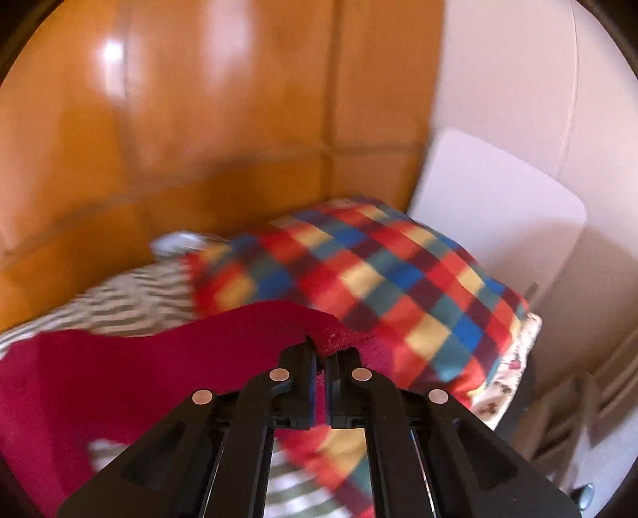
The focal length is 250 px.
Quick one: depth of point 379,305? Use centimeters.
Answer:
28.4 centimeters.
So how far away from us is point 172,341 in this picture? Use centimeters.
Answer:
23.5 centimeters.
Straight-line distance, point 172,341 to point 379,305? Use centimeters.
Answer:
24.2 centimeters.
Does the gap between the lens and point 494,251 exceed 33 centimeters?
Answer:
Yes.
